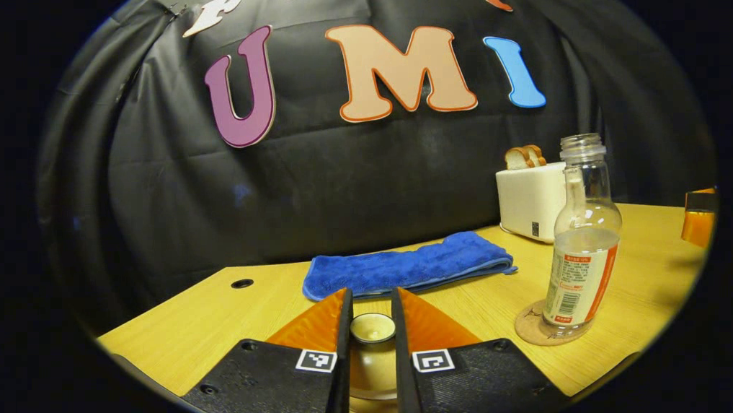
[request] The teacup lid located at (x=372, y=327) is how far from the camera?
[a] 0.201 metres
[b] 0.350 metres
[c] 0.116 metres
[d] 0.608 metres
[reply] [c]
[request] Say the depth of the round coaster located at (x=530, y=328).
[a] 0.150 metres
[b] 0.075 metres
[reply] [a]
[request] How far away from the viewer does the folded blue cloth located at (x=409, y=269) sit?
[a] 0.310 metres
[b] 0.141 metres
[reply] [a]
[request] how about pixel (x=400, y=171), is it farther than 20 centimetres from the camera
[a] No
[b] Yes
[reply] [b]
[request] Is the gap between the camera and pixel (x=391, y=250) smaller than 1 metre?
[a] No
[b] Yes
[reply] [b]
